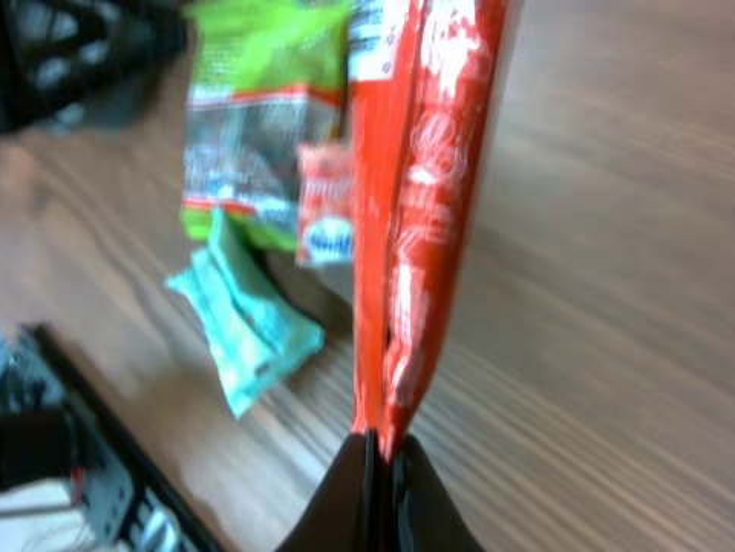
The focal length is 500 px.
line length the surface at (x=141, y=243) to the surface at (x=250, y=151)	0.17 metres
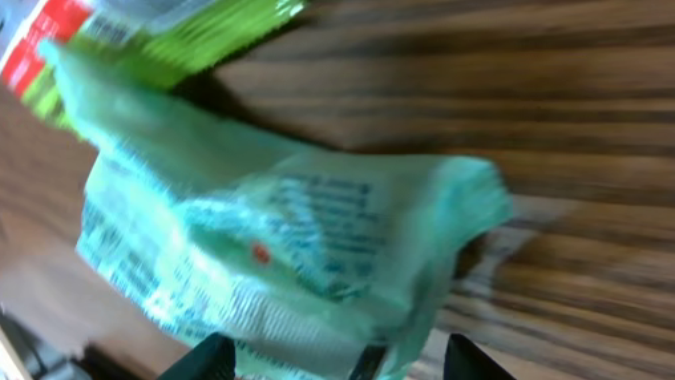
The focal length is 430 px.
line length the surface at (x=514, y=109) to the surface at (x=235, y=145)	0.06 metres
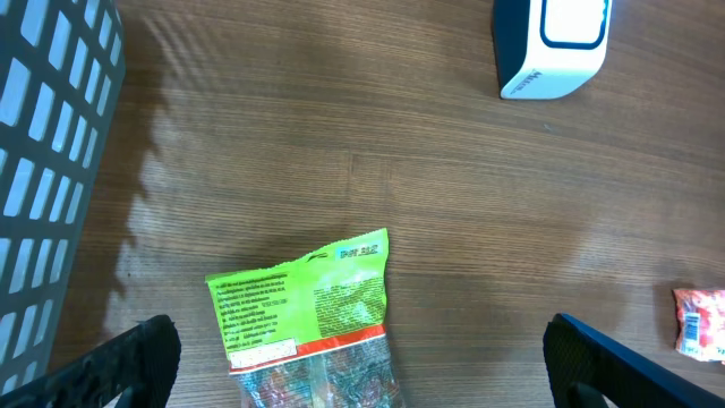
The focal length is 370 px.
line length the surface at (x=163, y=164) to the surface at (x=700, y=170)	0.59 metres
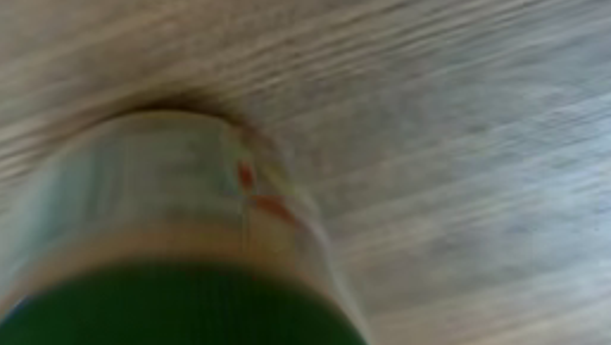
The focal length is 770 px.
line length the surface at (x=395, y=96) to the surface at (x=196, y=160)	0.05 metres
